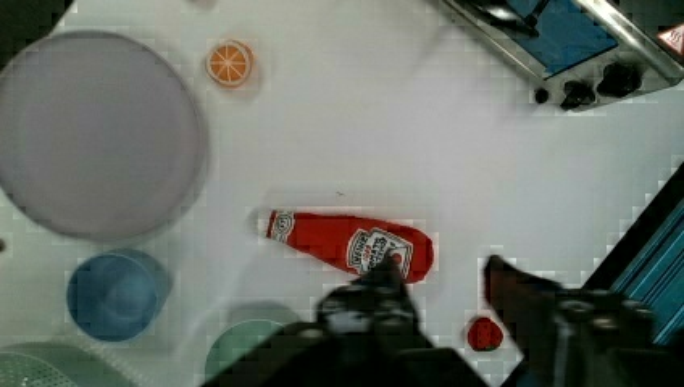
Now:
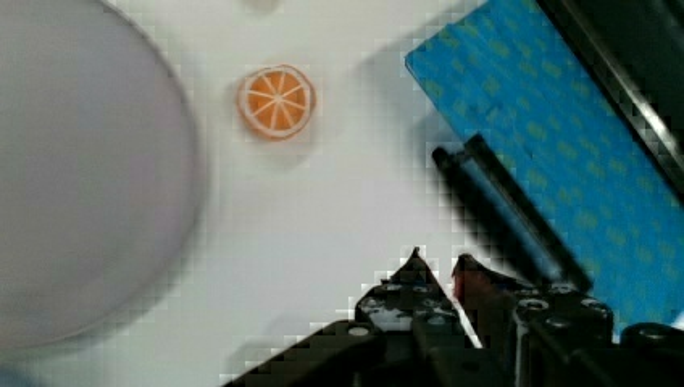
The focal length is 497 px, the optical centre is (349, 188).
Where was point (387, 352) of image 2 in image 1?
on the gripper
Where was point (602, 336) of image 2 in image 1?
on the gripper
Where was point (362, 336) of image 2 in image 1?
on the gripper
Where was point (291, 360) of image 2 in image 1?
on the gripper
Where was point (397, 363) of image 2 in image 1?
on the gripper
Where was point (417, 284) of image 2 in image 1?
on the gripper
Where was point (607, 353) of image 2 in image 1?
on the gripper
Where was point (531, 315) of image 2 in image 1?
on the gripper
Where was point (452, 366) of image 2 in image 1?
on the gripper
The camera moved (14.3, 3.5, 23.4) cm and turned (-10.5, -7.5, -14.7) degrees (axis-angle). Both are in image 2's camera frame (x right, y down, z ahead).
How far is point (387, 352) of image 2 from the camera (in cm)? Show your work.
Same point in image 1: it moves with the camera, so can't triangulate
Depth ≈ 10.3 cm
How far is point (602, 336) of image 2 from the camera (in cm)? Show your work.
Same point in image 1: it moves with the camera, so can't triangulate
Depth ≈ 10.8 cm
